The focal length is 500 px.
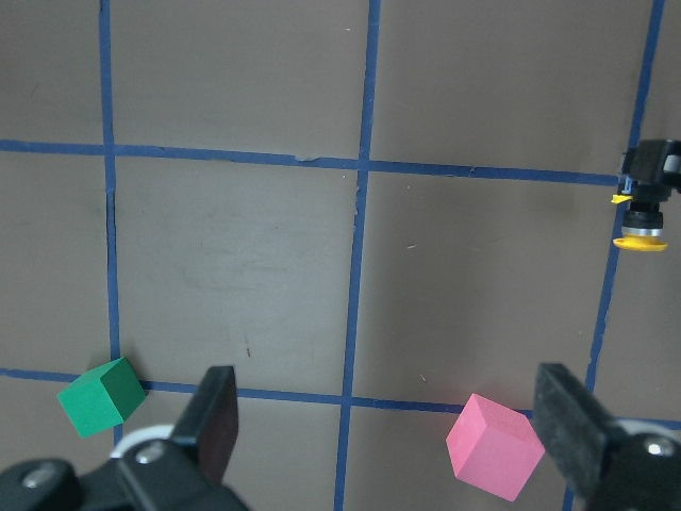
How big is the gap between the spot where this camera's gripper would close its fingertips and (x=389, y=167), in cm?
32.0

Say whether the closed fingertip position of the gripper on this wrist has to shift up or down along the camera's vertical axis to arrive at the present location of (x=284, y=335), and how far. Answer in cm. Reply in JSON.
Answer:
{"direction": "down", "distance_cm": 4.3}

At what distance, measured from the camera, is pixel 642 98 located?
1.424 ft

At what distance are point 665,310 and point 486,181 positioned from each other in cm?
21.3

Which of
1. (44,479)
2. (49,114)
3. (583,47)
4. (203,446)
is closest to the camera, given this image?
(44,479)

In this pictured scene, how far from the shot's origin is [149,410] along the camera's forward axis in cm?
51.7

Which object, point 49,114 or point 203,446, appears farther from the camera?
point 49,114

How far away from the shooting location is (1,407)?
52.5 cm

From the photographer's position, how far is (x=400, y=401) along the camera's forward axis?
50.3cm

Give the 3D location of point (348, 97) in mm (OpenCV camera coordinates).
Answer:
(-1, -139, 444)

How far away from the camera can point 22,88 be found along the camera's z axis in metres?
0.455

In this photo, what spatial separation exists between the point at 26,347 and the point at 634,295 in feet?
1.987

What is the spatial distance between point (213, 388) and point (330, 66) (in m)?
0.370

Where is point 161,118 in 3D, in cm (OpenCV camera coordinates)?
(-17.2, -12.4, 45.5)

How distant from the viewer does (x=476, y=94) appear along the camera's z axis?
0.439 m

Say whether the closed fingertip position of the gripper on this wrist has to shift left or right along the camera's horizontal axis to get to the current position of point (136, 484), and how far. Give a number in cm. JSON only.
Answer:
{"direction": "left", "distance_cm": 5.0}

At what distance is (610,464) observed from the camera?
0.331ft

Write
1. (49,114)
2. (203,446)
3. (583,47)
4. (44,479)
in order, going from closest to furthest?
(44,479)
(203,446)
(583,47)
(49,114)

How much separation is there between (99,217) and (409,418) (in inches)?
14.30

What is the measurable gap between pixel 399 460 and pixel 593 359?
0.718 feet

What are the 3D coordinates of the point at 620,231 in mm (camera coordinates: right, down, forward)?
(250, -21, 458)

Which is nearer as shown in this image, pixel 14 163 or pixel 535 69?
pixel 535 69

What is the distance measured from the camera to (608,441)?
0.106 meters

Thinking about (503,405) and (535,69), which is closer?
(535,69)

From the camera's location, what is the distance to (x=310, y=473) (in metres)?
0.524

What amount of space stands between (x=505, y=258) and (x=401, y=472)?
247mm

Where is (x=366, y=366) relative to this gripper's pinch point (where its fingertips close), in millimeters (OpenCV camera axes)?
(6, 74, 337)
